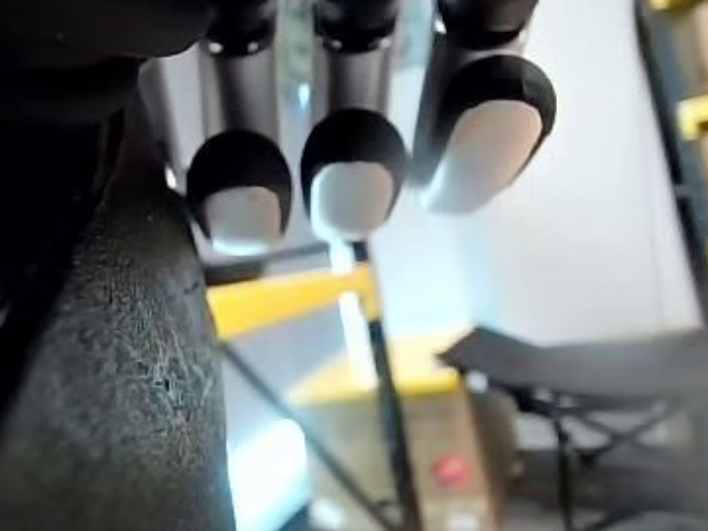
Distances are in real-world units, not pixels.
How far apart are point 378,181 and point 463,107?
0.80 inches

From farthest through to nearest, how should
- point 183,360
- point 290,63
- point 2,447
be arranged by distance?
point 290,63 > point 183,360 > point 2,447

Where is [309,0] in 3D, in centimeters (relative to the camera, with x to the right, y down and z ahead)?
(-0.7, -4.5, 9.9)

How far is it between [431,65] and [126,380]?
0.248 feet

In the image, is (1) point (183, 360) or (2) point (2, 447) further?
(1) point (183, 360)

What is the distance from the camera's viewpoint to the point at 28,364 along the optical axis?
0.057m

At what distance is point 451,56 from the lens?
0.345 feet

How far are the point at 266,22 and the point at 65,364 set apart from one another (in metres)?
0.066

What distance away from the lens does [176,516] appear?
0.239ft

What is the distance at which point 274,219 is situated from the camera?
0.112m

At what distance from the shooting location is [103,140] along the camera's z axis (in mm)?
78

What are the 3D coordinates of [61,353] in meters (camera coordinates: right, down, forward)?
(-0.031, 0.010, 0.061)

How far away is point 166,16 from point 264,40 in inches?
1.58

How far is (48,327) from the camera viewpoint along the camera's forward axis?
0.199 ft

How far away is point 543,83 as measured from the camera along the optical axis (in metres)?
0.107

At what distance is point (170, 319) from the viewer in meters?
0.085

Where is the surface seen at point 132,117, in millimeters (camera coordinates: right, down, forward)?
(-36, -24, 93)

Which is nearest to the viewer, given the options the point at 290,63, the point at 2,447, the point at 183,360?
the point at 2,447

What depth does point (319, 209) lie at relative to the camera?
11.9 cm

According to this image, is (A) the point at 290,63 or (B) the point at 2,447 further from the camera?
(A) the point at 290,63

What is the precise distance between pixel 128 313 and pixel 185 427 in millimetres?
17

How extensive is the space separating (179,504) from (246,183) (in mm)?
55
